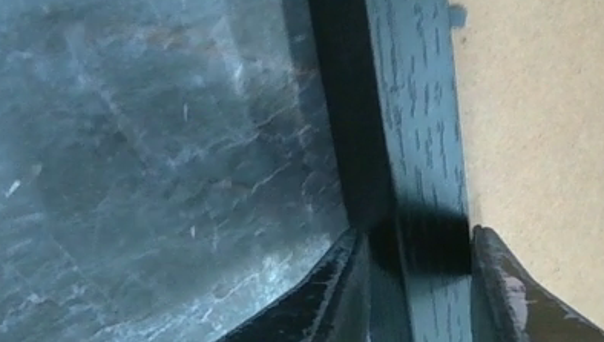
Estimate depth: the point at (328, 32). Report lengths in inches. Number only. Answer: 5.4
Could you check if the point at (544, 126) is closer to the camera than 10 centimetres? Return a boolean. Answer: False
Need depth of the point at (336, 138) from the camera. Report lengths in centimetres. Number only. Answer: 15.0
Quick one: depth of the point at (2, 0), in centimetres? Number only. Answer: 12.0
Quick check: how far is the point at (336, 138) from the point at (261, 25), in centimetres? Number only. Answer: 3.0
